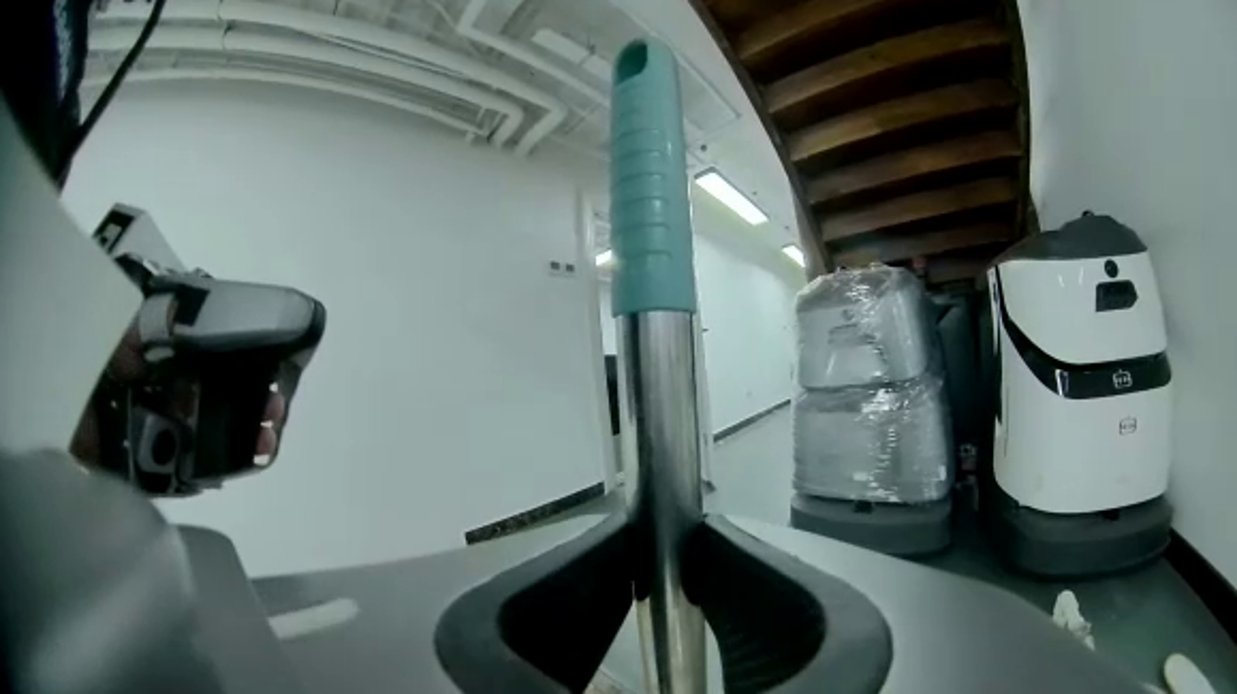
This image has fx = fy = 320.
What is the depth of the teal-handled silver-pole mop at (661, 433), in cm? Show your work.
True size ≈ 2.3 cm
Endpoints: (624, 435), (697, 433)
Size in the image = √((697 − 624)² + (435 − 433)²) = 73 px
Distance = focal length × true size ÷ size in the image = 320 × 2.3 ÷ 73 = 10.1 cm
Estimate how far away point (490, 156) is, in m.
1.571
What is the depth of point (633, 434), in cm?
9.8
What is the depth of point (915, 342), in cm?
91.2
